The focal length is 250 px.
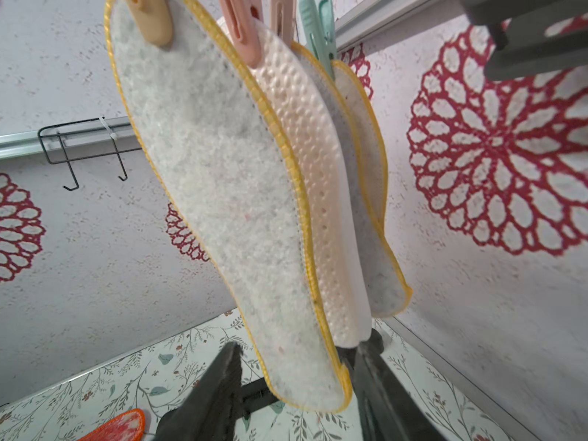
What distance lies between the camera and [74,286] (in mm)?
478

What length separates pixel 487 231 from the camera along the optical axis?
0.260 m

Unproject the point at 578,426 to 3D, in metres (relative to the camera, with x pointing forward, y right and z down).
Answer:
(0.234, 0.272, 0.184)

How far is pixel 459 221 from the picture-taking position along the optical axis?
0.285m

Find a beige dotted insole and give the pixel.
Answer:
(314, 152)

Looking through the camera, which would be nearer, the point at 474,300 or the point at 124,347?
the point at 474,300

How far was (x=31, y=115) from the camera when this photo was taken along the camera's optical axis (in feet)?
1.292

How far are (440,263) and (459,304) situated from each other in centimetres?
5.2

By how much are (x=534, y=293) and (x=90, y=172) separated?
25.47 inches

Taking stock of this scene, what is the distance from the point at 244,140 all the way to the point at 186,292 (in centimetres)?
54.4

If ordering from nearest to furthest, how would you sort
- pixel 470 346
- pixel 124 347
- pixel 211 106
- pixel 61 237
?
pixel 211 106
pixel 470 346
pixel 61 237
pixel 124 347

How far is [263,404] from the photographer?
0.332m

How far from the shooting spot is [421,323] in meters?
0.391

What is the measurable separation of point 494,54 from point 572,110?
102 millimetres

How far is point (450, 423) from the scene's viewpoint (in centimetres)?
27.7

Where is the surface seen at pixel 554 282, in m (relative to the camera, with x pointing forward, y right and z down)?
(0.220, 0.236, 0.052)

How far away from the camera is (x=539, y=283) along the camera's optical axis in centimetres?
23.1

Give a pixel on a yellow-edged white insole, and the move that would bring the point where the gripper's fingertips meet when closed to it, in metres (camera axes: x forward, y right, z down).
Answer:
(222, 183), offset (0.019, -0.035, -0.065)

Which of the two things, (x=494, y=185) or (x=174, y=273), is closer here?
(x=494, y=185)
